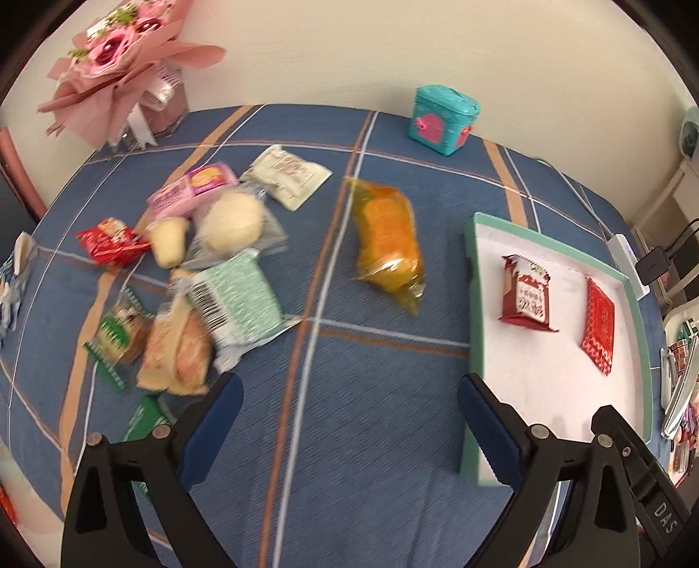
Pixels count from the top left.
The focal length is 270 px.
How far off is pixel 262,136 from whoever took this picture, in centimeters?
Depth: 31.7 cm.

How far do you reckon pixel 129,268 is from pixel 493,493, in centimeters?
I get 39.3 cm.

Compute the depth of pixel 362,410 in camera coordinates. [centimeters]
Pixel 362,410 sits about 17.5 cm away.

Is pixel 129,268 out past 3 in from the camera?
yes

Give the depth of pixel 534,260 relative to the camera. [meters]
Roughly 0.248 m from the viewpoint.

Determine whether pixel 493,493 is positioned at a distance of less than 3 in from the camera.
no

